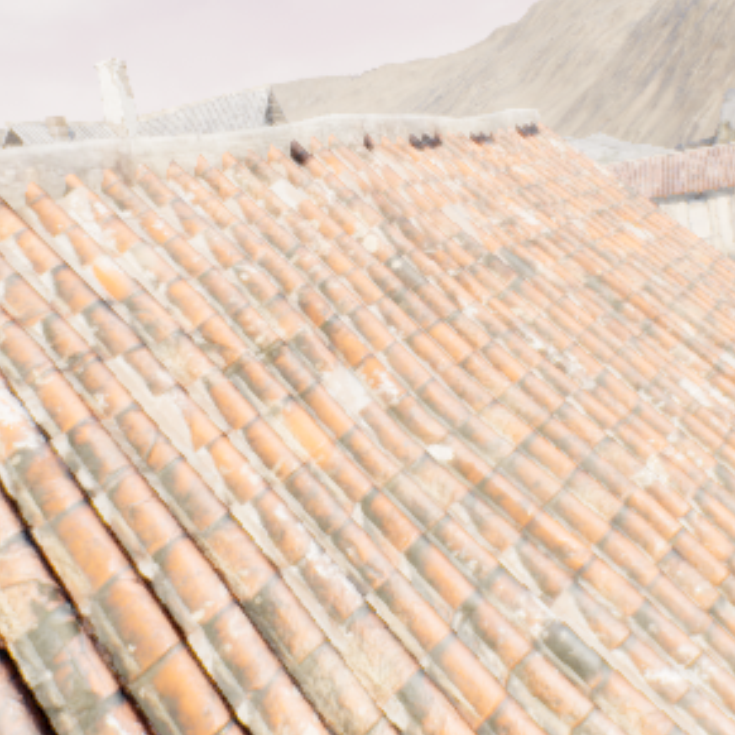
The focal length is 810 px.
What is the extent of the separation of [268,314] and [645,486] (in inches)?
69.8

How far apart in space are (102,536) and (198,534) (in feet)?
0.99

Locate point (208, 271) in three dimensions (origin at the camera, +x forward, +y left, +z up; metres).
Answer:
(3.13, 0.63, 0.39)

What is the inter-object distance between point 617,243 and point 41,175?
13.5 feet

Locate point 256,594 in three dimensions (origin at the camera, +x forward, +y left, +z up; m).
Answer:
(2.26, 0.30, -0.59)

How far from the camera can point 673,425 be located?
4.08 metres

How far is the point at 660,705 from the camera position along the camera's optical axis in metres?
2.70

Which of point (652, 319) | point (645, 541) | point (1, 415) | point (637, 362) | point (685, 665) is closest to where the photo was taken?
point (1, 415)

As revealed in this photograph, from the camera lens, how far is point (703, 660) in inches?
114

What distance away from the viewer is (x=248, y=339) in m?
3.02

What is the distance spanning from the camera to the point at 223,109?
100 feet

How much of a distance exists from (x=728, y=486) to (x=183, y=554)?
9.29ft

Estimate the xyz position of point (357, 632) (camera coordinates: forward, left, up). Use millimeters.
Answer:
(2330, 30, -704)

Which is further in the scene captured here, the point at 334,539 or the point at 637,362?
the point at 637,362

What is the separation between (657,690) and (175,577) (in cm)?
159

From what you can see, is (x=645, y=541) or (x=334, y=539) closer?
(x=334, y=539)

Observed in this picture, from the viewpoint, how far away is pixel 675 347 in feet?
15.9

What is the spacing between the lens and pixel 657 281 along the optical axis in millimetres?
5572

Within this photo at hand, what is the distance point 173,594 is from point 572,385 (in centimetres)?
230

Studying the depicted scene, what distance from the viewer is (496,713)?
237 cm

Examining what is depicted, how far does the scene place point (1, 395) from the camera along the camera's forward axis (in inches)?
88.1

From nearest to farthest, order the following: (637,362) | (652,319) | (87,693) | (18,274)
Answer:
1. (87,693)
2. (18,274)
3. (637,362)
4. (652,319)

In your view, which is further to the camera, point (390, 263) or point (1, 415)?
point (390, 263)
